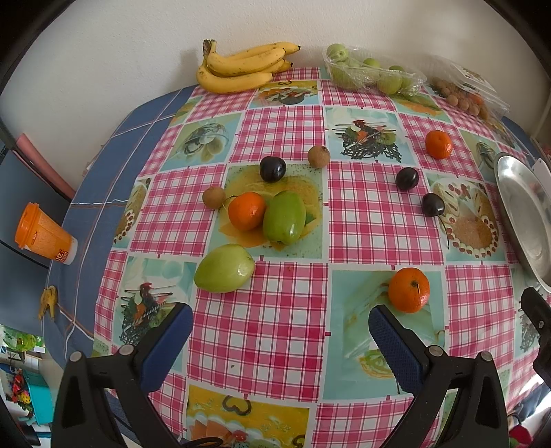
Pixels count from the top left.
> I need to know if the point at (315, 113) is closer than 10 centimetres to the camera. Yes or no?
No.
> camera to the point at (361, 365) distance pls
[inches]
The estimated depth of the point at (361, 365) from the camera is 5.7 inches.
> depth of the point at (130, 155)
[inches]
The range from the camera to the point at (130, 155) is 12.7 inches.
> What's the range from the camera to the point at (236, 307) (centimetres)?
From where the picture was taken, the point at (236, 307) is about 18.0 centimetres away.
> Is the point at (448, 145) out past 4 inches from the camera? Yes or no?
Yes.
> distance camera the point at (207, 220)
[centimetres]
From where the picture was taken, the point at (207, 220) is about 22.3 centimetres away.
